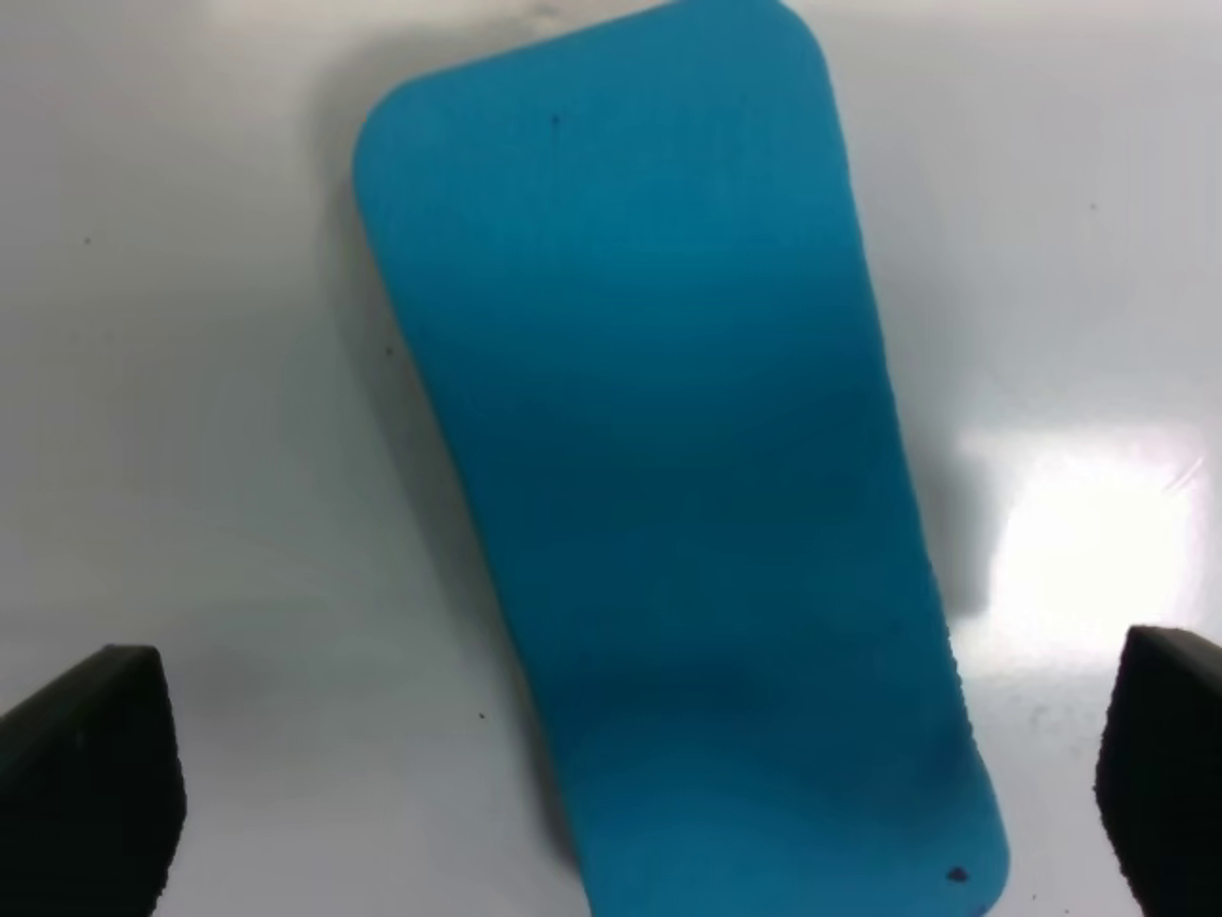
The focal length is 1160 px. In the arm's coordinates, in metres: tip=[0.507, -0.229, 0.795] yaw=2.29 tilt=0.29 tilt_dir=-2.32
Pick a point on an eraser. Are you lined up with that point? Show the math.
Eraser: at (669, 480)
Where the gripper would land: (634, 671)
Error right in the picture ≈ 0.004 m
Error up in the picture ≈ 0.024 m
Picture right, in the arm's axes = (cos(yaw), sin(yaw)) = (cos(2.29), sin(2.29)) = (-0.659, 0.752)
Picture up, in the arm's axes = (-sin(yaw), cos(yaw)) = (-0.752, -0.659)
Move = error right · picture right + error up · picture up = 0.004 · (-0.659, 0.752) + 0.024 · (-0.752, -0.659) = (-0.021, -0.013) m
New position = tip + move = (0.507, -0.229) + (-0.021, -0.013) = (0.486, -0.242) m
Length of the move = √((-0.021)² + (-0.013)²) = 0.025 m
Lined up (within 0.02 m)? 0.025 ≥ 0.02, so no
